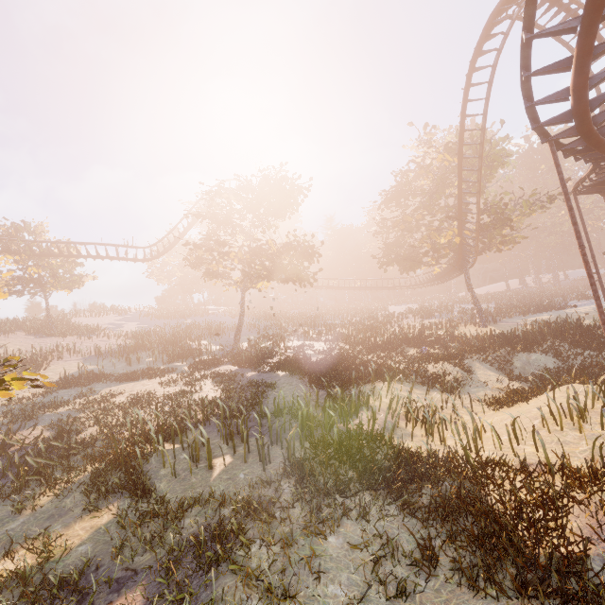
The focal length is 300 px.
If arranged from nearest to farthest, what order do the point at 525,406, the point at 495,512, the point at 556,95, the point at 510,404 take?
the point at 495,512 → the point at 556,95 → the point at 525,406 → the point at 510,404

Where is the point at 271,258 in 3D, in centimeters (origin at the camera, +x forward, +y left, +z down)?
(2389, 243, -347)

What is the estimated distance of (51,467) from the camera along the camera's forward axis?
9.45 meters

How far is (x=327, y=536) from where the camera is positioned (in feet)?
18.4

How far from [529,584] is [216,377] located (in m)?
17.2

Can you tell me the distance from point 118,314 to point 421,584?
5438 centimetres

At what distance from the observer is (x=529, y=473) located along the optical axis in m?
6.57

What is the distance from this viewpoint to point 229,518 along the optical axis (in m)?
6.32

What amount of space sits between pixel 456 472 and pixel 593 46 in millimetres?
10628

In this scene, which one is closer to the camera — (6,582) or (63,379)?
(6,582)

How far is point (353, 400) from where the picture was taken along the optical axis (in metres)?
11.3

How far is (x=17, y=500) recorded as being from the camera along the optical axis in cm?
764

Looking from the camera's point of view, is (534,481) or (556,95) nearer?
(534,481)

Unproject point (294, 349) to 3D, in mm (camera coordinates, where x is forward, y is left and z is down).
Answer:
(26625, 707, 4119)

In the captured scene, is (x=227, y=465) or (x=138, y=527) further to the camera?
(x=227, y=465)

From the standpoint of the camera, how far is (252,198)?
2278 cm

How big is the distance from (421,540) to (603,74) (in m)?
12.2

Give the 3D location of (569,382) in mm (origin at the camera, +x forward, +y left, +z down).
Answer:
(12898, -11387, 3406)

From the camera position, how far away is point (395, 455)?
822 cm

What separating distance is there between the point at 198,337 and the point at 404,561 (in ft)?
93.3

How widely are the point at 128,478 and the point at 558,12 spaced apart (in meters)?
36.6

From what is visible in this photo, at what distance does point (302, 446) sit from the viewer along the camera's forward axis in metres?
9.05

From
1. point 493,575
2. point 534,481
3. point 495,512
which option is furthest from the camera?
point 534,481
